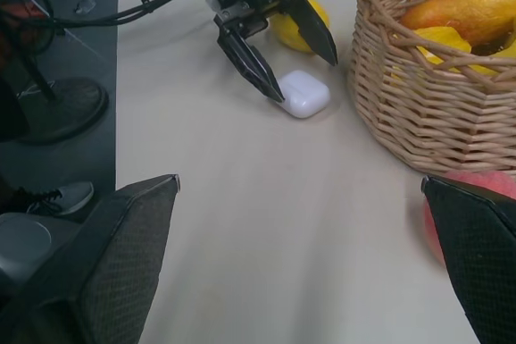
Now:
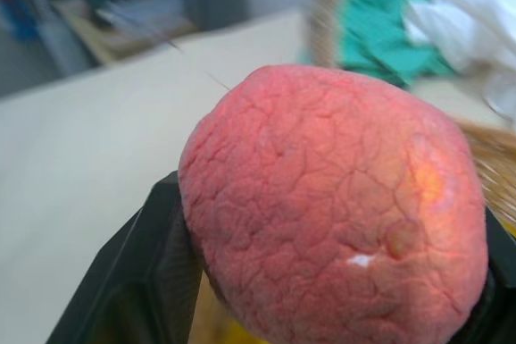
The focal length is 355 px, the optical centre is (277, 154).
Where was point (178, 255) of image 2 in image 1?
on the gripper
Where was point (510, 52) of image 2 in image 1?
out of view
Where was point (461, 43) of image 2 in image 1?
out of view
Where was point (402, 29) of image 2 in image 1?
out of view
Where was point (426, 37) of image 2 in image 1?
out of view
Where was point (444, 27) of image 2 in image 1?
out of view
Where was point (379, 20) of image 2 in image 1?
out of view
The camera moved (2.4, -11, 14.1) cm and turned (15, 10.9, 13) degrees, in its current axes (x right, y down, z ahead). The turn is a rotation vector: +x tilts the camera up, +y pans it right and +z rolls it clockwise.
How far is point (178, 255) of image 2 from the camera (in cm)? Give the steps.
In image 1: it moves with the camera, so can't triangulate
Depth ~ 6.3 cm
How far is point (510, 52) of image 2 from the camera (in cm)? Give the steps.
In image 1: out of view, so can't triangulate
Depth ~ 38.9 cm
